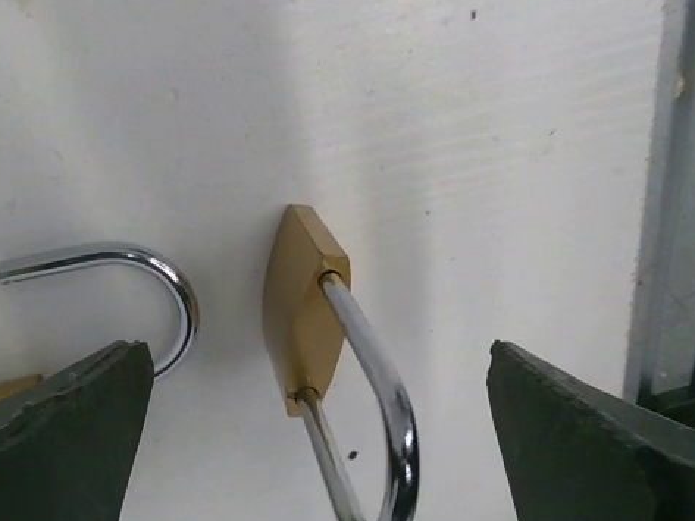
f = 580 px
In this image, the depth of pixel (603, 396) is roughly 10 centimeters.
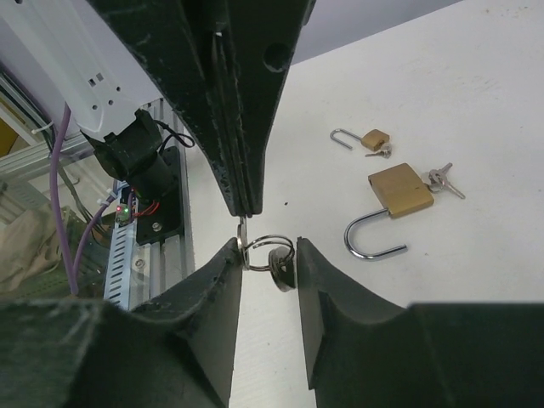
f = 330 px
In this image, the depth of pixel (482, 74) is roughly 50 centimeters.
